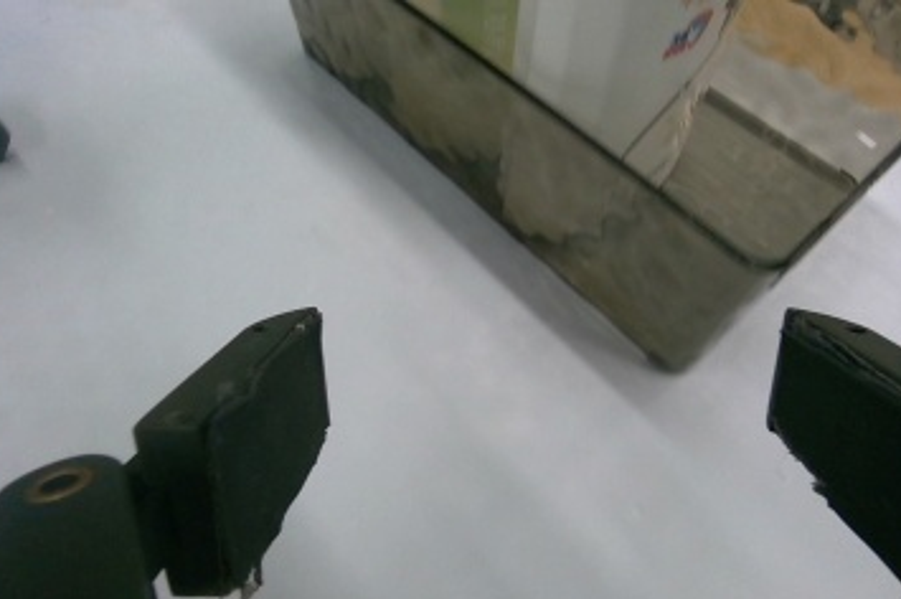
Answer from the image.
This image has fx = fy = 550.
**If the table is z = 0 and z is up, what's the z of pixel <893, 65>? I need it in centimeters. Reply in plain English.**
It's 5.4 cm up.

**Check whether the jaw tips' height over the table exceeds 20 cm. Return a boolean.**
false

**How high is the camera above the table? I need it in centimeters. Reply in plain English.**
It's 19.4 cm up.

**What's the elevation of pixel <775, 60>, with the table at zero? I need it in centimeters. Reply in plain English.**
Its height is 3.1 cm.

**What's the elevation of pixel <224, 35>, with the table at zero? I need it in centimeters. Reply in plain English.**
It's 0.0 cm up.

